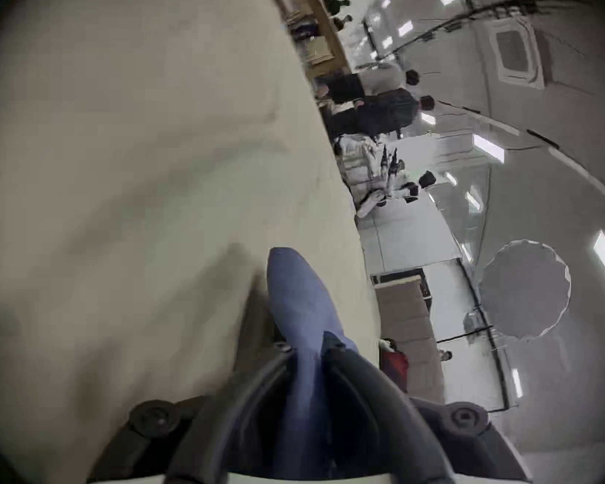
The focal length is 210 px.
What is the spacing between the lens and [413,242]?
2.97m

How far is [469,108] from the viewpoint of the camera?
4.25 metres

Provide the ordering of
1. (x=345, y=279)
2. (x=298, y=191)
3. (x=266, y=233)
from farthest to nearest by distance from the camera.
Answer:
(x=345, y=279) → (x=298, y=191) → (x=266, y=233)

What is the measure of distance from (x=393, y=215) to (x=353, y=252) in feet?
10.13

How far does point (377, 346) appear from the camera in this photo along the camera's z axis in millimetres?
973

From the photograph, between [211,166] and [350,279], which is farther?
[350,279]

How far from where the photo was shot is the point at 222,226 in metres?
0.14

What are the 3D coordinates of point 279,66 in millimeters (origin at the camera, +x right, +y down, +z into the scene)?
(-57, -406, 372)

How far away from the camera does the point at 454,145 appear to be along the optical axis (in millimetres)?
4508

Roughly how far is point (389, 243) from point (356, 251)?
2.53 m

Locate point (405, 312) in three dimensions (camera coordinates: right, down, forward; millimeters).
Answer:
(670, 464, 1210)

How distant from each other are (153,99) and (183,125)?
0.03 m

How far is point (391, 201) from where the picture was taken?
372.1 centimetres

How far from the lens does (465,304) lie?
17.173ft

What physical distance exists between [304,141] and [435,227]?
130.40 inches

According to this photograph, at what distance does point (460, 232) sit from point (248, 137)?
32.188ft

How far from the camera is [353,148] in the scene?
14.780 ft

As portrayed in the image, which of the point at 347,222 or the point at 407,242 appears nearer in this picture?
the point at 347,222

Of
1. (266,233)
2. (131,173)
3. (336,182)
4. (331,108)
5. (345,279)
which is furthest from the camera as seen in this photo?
(331,108)

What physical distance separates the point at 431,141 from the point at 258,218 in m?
6.43

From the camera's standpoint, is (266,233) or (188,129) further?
(266,233)

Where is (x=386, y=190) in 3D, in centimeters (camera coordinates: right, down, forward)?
(103.8, -64.0, 241.7)

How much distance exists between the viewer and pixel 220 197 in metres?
0.14
